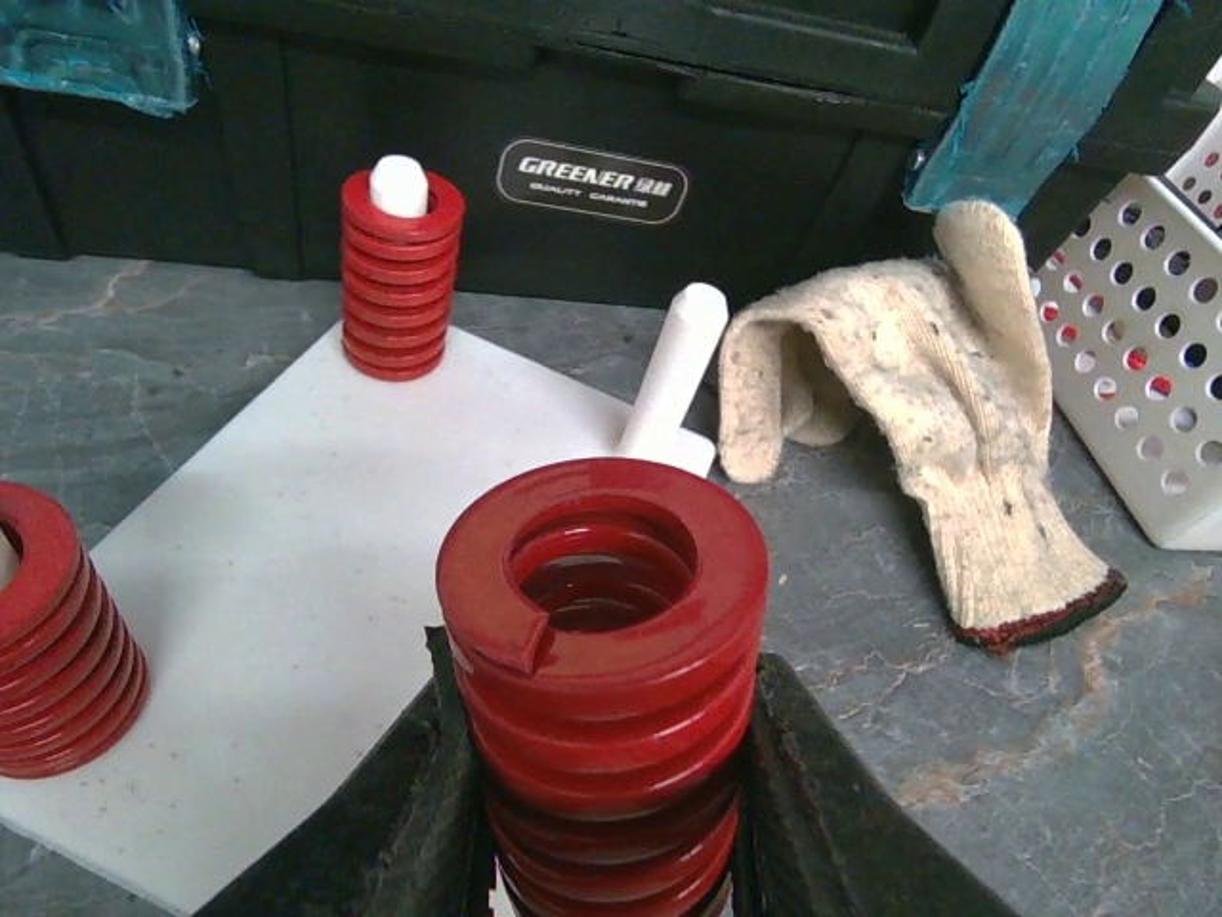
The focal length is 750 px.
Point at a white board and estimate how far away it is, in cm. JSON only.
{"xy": [270, 581], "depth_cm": 17.1}
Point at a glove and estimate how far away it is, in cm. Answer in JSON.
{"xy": [930, 344], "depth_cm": 22.9}
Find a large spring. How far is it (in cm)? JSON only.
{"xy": [73, 673], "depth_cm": 11.9}
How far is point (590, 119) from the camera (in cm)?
21.6
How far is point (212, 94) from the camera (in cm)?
19.6
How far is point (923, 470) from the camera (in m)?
0.220
